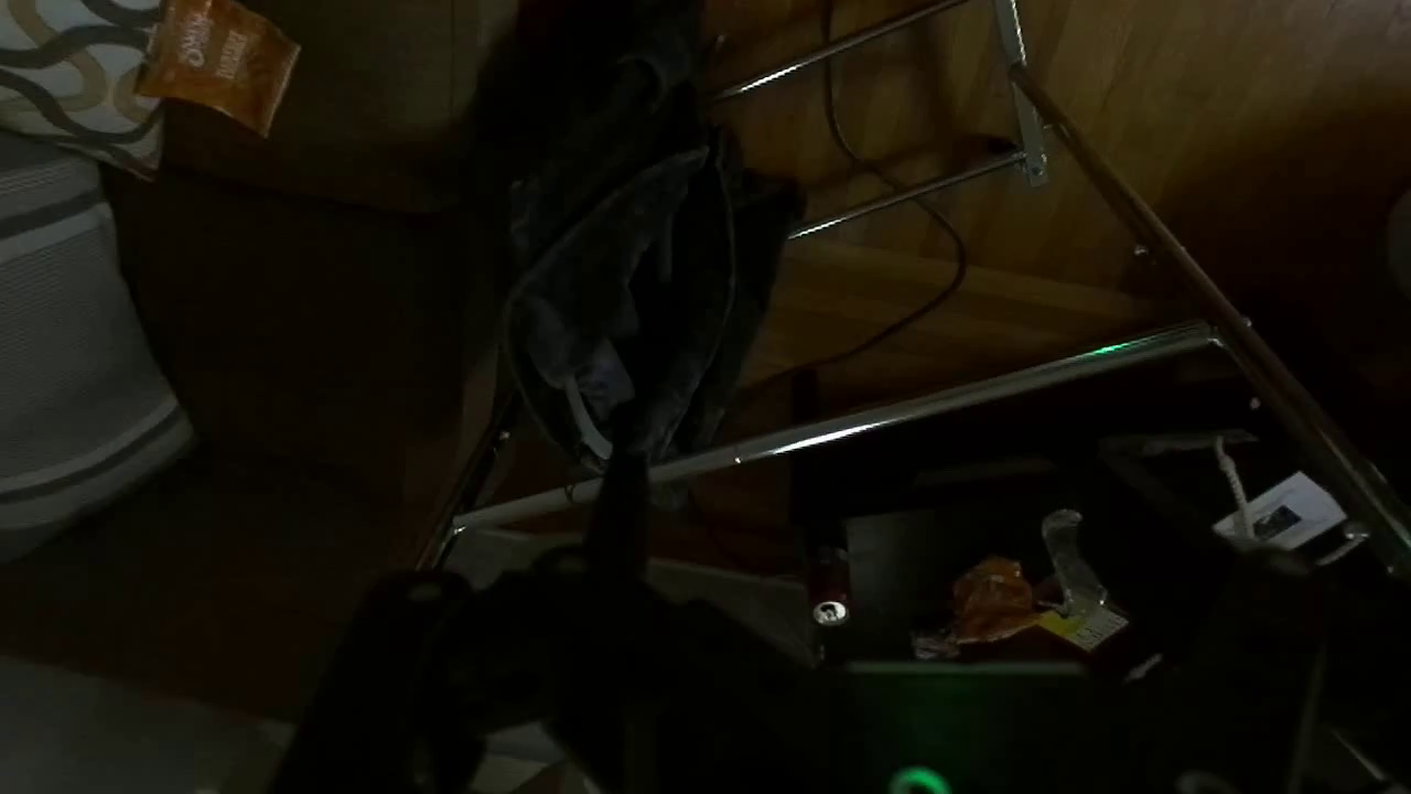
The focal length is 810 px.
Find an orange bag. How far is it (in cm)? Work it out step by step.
Pixel: (991, 600)
Edges: (952, 600), (1034, 596)
Apparent size = sqrt((1034 - 952)^2 + (600 - 596)^2) = 82 px
Actual size ≈ 12.3 cm
Depth = focal length * actual size / apparent size = 810 * 12.3 / 82 = 121.5 cm
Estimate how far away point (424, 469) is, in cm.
134.0
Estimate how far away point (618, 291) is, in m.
0.87
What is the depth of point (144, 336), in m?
1.22
